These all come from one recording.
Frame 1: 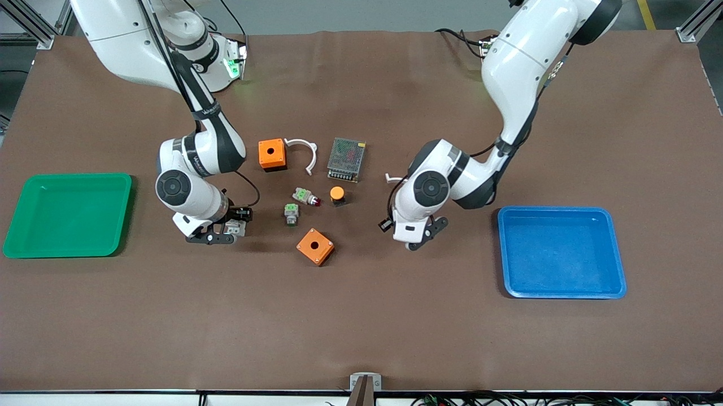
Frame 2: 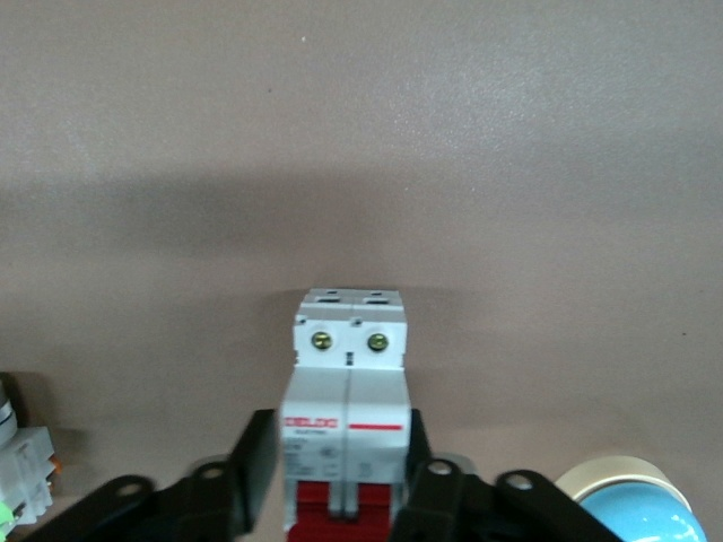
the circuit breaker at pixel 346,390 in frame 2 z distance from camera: 13.1 cm
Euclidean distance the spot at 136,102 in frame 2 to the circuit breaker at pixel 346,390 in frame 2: 13.0 cm
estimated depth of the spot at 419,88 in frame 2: 16.0 cm
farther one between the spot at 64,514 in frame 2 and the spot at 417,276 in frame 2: The spot at 417,276 in frame 2
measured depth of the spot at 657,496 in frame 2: 18.3 cm
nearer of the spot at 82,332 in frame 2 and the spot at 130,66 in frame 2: The spot at 130,66 in frame 2
